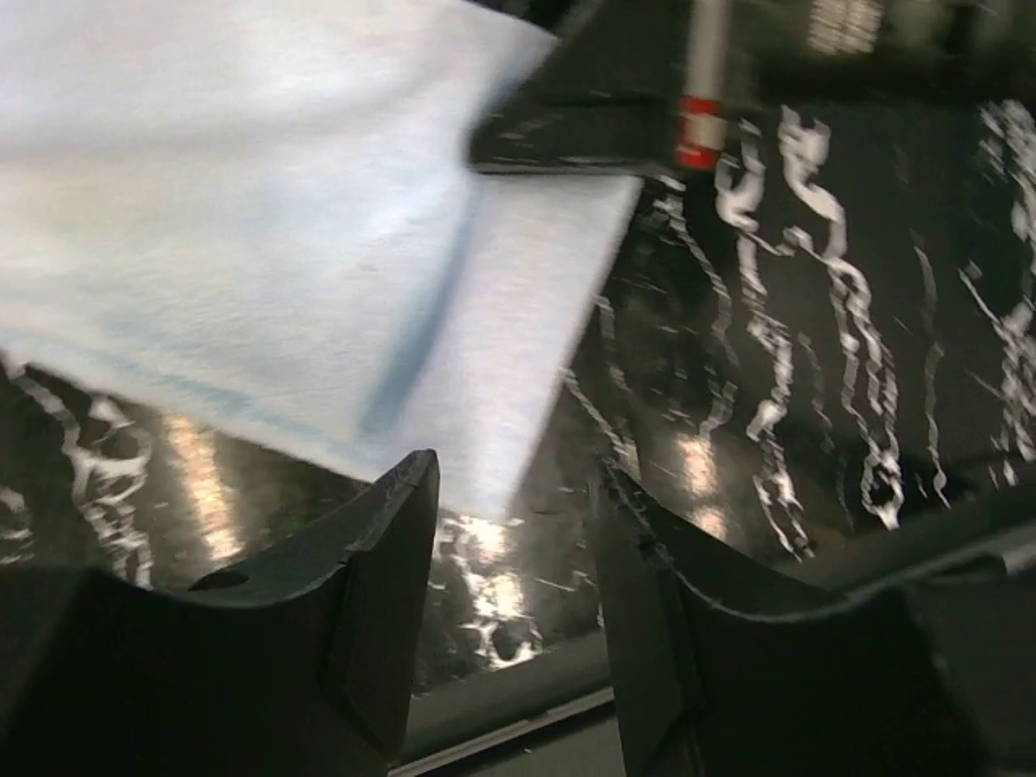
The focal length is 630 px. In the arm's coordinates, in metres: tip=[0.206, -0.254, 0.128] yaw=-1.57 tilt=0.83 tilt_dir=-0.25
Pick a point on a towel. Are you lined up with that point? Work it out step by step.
Towel: at (256, 246)
Going straight down, the gripper lands at: (441, 423)
Gap right in the image ≈ -0.069 m
Gap up in the image ≈ 0.067 m
Image right, in the arm's axes = (cos(yaw), sin(yaw)) = (cos(-1.57), sin(-1.57)) = (0.001, -1.000)
Image up, in the arm's axes = (-sin(yaw), cos(yaw)) = (1.000, 0.001)
Move = gap right · image right + gap up · image up = -0.069 · (0.001, -1.000) + 0.067 · (1.000, 0.001) = (0.067, 0.069) m
Goal = tip + move = (0.206, -0.254) + (0.067, 0.069) = (0.273, -0.185) m
Length of the move = √(0.067² + 0.069²) = 0.096 m
Lined up (within 0.02 m)? 0.096 ≥ 0.02, so no
